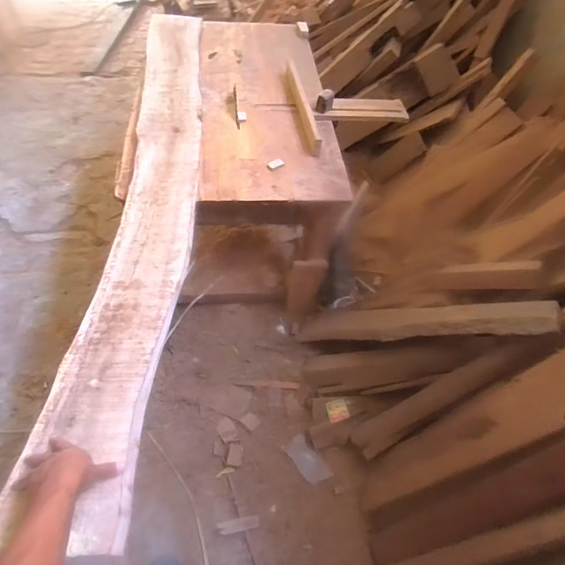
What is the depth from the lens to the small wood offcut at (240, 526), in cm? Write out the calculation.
Edges: (217, 530), (259, 520)
True span across the line of sight ≈ 14.0 cm
Span in pixels = sqrt((259 - 217)^2 + (530 - 520)^2) = 43 px
Focal length ≈ 390 px
Distance = focal length * true span / span in pixels = 390 * 14.0 / 43 = 127.0 cm
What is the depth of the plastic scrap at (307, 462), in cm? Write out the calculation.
Edges: (292, 438), (324, 480)
True span across the line of sight ≈ 19.0 cm
Span in pixels = sqrt((324 - 292)^2 + (480 - 438)^2) = 53 px
Distance = focal length * true span / span in pixels = 390 * 19.0 / 53 = 139.8 cm
